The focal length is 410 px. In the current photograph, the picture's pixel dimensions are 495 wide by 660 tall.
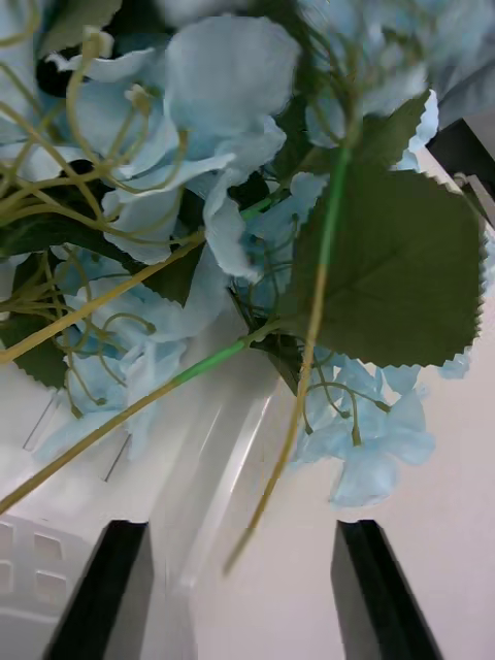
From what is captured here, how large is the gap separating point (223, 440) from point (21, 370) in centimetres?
14.1

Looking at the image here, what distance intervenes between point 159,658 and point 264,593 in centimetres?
15.9

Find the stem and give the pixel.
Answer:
(152, 399)

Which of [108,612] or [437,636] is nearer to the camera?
[108,612]

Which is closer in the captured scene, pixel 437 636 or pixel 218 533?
pixel 218 533

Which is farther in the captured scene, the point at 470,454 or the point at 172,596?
the point at 470,454

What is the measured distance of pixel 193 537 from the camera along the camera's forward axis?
0.25 metres

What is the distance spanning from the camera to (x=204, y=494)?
26.7cm

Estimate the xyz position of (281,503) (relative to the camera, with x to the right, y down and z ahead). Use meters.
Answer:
(0.028, 0.138, 0.319)

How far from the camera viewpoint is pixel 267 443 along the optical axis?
12.54 inches

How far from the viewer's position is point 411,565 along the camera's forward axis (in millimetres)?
392

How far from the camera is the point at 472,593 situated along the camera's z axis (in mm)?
437

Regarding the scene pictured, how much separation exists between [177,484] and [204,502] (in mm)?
22

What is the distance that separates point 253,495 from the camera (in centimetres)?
30.7

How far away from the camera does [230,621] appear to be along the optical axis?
28.7cm

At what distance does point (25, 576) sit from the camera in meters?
0.17

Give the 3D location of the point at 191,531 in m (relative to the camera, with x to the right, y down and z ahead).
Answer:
(-0.034, 0.128, 0.255)

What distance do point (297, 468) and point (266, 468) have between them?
0.102ft
